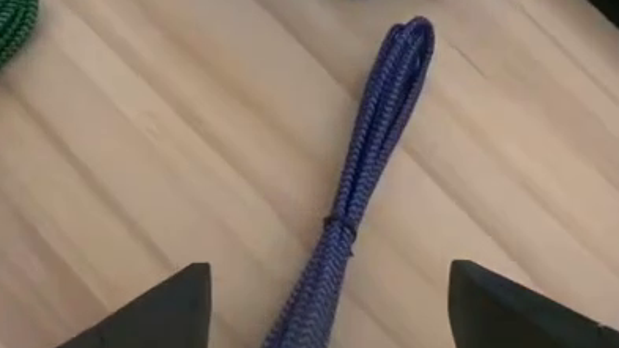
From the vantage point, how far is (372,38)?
0.717 ft

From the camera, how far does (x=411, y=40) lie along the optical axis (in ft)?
0.637

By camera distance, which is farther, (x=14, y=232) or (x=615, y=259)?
(x=615, y=259)

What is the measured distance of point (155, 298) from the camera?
0.269 ft

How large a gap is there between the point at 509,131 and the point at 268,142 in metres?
0.103

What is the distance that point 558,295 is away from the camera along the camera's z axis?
196mm

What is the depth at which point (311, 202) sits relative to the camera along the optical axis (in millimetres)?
186

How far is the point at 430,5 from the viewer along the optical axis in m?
0.231

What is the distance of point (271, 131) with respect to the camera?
192mm

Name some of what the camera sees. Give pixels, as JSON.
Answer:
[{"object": "purple cable", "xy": [337, 230]}]

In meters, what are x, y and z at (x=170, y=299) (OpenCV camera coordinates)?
(-0.022, 0.020, 0.081)

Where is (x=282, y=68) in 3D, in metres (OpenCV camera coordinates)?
(-0.011, -0.041, 0.203)

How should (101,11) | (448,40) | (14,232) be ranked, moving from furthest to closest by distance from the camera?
(448,40)
(101,11)
(14,232)

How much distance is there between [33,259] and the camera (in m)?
0.156

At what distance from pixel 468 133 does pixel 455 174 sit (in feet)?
0.066

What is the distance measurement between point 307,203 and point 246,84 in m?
0.052

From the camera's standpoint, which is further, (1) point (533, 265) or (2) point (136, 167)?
(1) point (533, 265)

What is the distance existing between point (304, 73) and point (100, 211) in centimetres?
9.4
